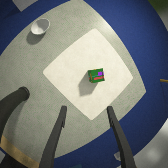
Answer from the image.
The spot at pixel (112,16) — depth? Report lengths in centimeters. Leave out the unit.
122.0

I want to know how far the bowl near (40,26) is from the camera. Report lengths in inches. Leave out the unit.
14.5

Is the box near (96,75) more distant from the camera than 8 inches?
yes

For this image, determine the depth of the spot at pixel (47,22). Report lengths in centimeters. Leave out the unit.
35.5

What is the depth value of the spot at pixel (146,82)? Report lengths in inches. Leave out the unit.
61.8

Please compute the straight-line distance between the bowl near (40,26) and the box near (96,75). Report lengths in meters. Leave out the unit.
0.469

